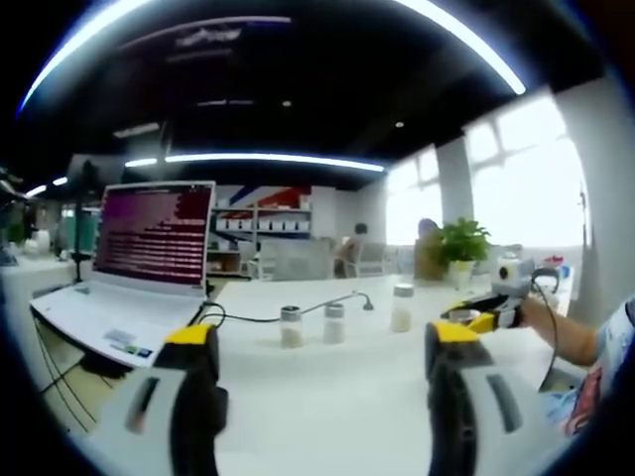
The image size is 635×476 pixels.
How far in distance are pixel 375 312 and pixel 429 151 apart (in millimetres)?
3487

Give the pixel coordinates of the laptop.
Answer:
[129,273]

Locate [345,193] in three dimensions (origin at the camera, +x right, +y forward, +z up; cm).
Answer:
(63.7, 572.1, 115.2)

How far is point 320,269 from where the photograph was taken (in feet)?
5.421

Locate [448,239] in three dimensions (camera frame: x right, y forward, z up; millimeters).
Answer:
(675, 968, -24)

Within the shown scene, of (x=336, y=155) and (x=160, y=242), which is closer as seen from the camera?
(x=160, y=242)

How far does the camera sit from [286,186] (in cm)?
535.5

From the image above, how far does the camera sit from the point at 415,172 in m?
3.564

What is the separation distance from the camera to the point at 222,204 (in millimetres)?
4868

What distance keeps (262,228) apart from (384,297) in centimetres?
450.1

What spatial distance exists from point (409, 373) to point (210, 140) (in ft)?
13.053

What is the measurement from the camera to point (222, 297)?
761 millimetres

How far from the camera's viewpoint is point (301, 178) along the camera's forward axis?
5.418m

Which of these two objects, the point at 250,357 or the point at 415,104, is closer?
the point at 250,357

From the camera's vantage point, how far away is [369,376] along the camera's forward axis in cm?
29.7

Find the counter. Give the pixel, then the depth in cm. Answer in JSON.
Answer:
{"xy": [327, 396], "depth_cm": 24.8}

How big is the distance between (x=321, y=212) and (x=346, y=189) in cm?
102.0

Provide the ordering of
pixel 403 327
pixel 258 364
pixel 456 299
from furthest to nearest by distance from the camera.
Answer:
1. pixel 456 299
2. pixel 403 327
3. pixel 258 364

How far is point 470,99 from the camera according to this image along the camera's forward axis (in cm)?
178.5
